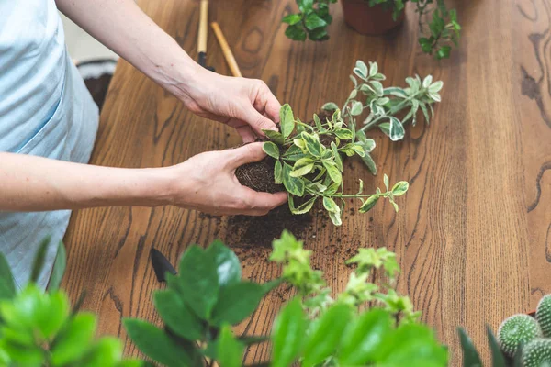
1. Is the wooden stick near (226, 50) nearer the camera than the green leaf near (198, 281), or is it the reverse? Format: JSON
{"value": "green leaf"}
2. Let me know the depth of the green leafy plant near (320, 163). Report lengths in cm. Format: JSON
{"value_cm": 104.0}
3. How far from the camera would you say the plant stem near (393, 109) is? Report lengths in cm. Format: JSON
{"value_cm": 116.6}
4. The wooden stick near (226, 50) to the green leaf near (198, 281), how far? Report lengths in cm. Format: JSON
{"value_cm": 63.3}
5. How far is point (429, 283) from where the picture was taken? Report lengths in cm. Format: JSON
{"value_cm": 103.6}
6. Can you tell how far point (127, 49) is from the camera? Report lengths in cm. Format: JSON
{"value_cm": 113.6}
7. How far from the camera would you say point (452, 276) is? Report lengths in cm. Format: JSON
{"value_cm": 103.9}
